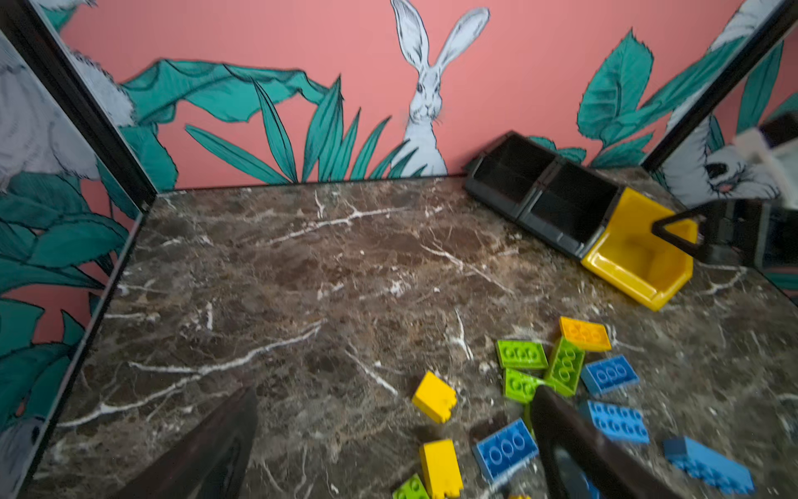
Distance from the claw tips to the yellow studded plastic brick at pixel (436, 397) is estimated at 26 cm.
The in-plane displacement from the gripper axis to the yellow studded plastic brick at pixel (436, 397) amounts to 6 cm to the right and 21 cm down.
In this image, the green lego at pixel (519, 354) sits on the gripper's right.
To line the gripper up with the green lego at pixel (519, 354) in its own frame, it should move 18 cm to the right and 22 cm down.
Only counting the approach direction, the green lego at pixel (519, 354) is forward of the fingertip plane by 22 cm.
